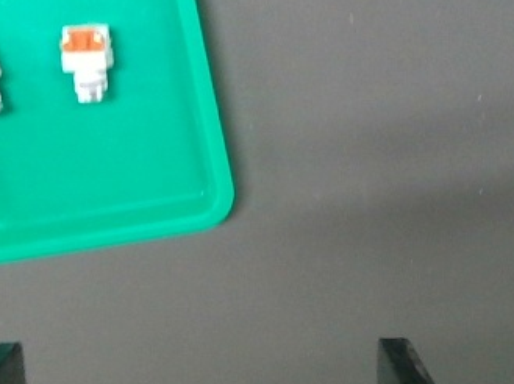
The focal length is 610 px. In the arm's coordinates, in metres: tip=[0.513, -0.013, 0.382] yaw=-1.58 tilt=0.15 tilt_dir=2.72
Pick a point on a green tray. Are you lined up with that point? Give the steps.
Green tray: at (192, 83)
Going straight down, the gripper lands at: (257, 123)
Error right in the image ≈ -0.052 m
Error up in the image ≈ 0.039 m
Image right, in the arm's axes = (cos(yaw), sin(yaw)) = (cos(-1.58), sin(-1.58)) = (-0.009, -1.000)
Image up, in the arm's axes = (-sin(yaw), cos(yaw)) = (1.000, -0.009)
Move = error right × image right + error up × image up = -0.052 × (-0.009, -1.000) + 0.039 × (1.000, -0.009) = (0.039, 0.052) m
New position = tip + move = (0.513, -0.013) + (0.039, 0.052) = (0.552, 0.039) m
Length of the move = √(0.039² + 0.052²) = 0.065 m
Lined up (within 0.02 m)? 0.065 ≥ 0.02, so no
